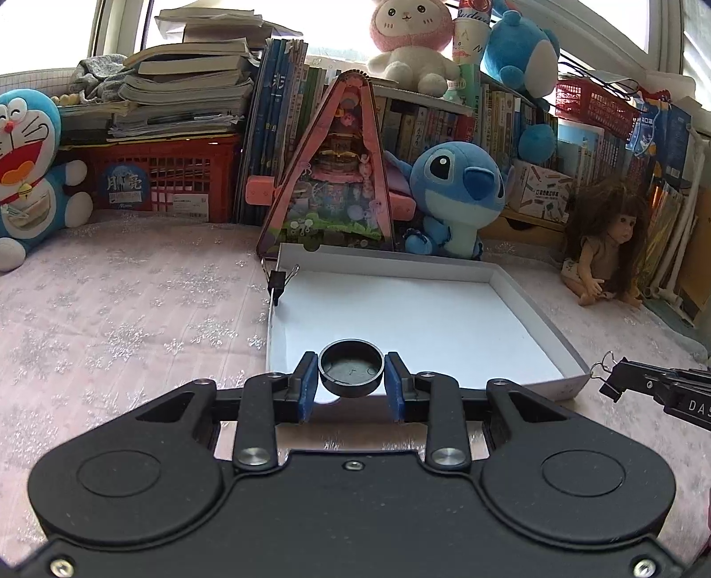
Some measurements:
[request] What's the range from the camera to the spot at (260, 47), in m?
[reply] 0.391
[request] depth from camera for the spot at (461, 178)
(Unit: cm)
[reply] 39.9
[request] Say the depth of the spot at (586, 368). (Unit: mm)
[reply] 263
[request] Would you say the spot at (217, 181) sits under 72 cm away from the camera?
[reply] Yep
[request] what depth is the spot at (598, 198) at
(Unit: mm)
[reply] 449
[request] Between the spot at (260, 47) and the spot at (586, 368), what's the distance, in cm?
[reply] 58.5
